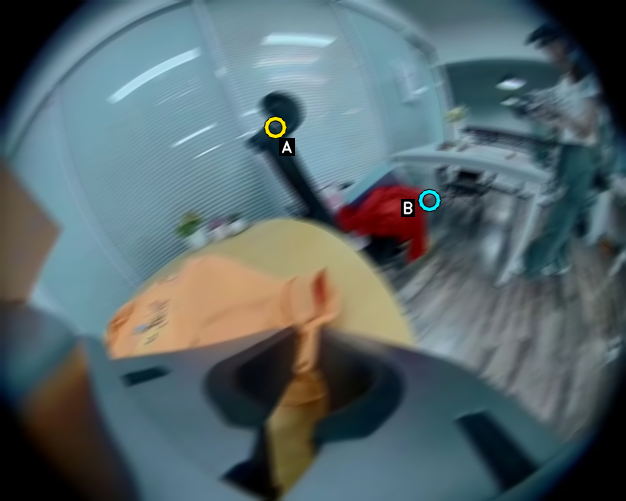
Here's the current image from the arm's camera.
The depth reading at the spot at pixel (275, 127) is 330 mm.
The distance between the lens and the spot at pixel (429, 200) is 1729 mm.
